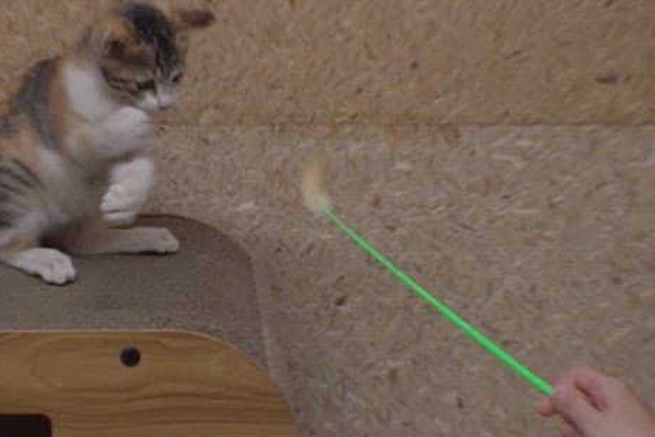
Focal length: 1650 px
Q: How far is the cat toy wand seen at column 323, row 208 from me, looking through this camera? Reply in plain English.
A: The camera depth at the cat toy wand seen at column 323, row 208 is 1.46 m.
